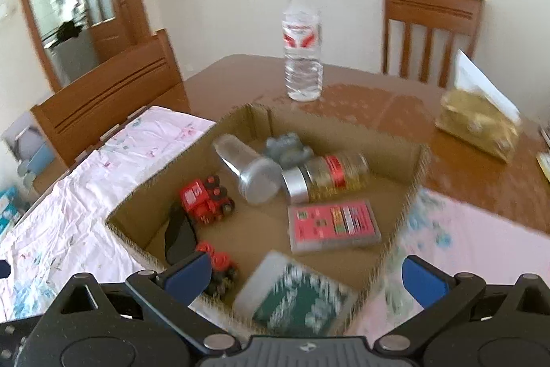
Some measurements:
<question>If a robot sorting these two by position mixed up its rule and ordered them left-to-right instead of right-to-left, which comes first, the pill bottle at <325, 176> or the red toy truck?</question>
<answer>the red toy truck</answer>
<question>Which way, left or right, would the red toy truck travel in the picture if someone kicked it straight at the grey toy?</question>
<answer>right</answer>
